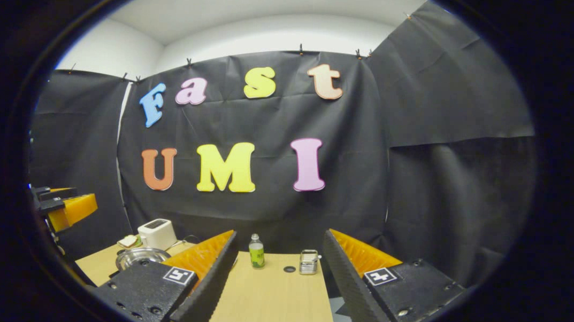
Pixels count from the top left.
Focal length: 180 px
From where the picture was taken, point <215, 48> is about 0.968 m away.
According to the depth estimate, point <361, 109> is 0.912 m from the camera.
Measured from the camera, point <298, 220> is 0.887 m away.
